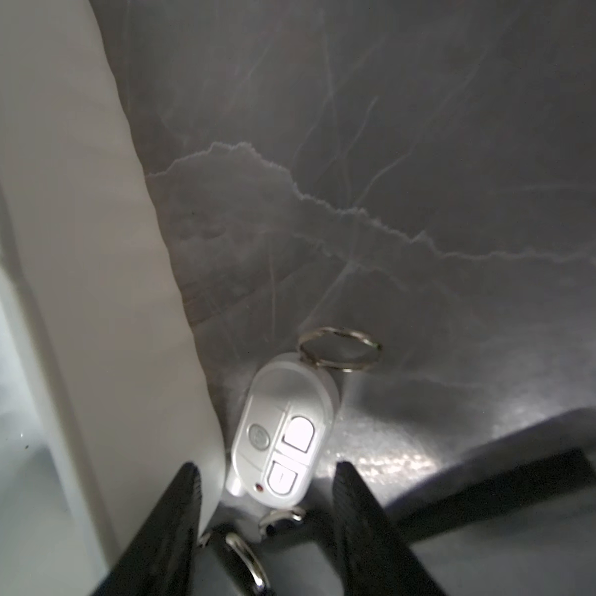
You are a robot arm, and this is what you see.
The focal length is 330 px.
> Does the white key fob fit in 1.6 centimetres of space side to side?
No
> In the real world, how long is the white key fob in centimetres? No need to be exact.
5 centimetres
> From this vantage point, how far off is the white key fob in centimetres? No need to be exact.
11 centimetres
